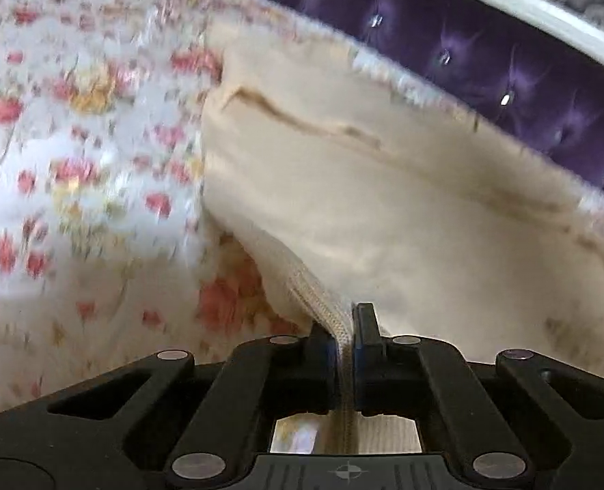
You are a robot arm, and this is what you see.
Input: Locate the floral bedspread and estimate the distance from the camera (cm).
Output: (12, 154), 23.1 cm
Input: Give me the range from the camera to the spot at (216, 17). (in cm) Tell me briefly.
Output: Roughly 45.5 cm.
